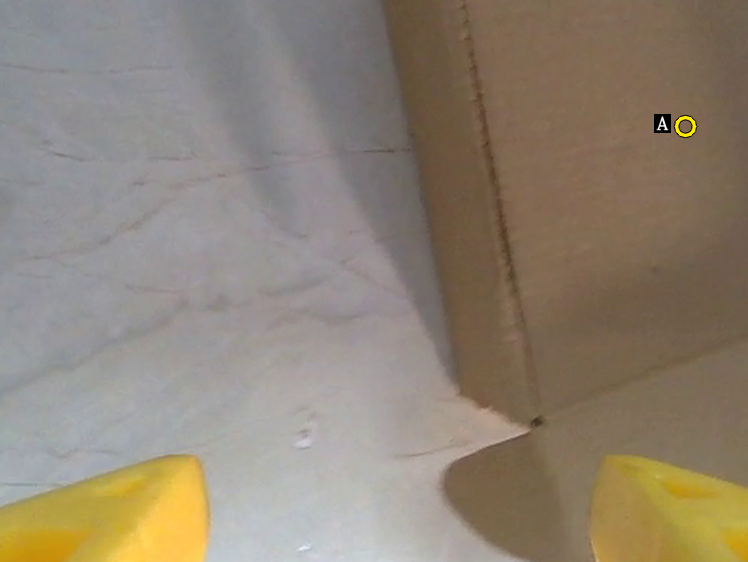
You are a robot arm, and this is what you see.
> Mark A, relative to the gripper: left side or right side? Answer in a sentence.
I'd say right.
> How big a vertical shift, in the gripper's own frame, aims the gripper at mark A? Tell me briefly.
Roughly 0.7 inches up.
